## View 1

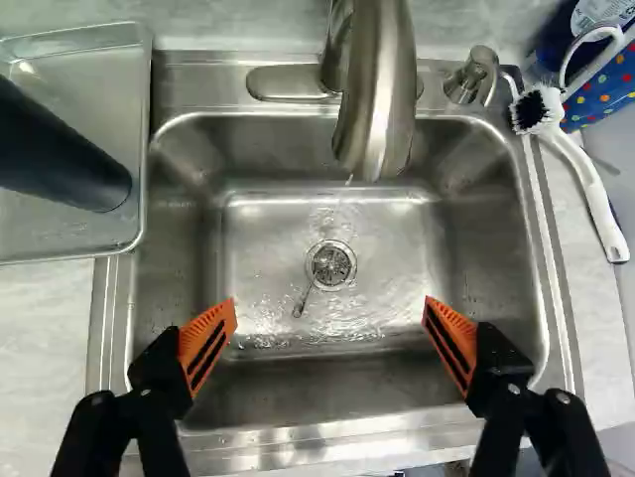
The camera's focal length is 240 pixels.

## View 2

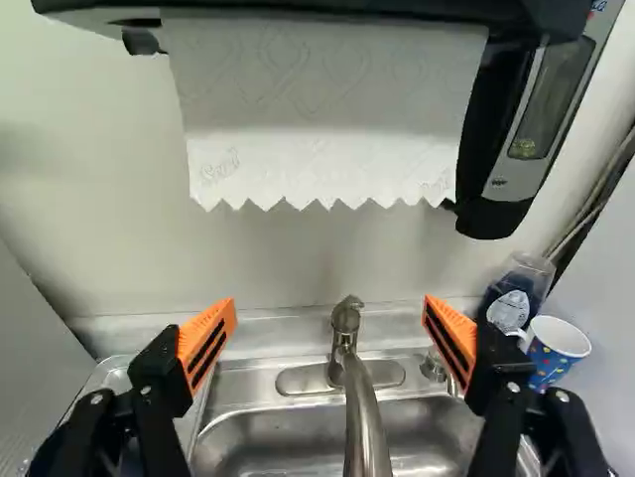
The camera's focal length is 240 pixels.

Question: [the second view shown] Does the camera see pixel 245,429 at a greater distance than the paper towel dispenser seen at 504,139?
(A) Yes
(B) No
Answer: (A) Yes

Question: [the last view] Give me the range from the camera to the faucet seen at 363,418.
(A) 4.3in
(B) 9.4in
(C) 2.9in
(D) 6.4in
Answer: (B) 9.4in

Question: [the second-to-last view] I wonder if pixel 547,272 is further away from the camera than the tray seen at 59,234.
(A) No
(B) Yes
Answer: (B) Yes

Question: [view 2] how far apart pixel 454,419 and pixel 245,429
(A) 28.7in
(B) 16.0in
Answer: (B) 16.0in

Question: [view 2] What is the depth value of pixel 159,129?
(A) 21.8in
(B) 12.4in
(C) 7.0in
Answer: (B) 12.4in

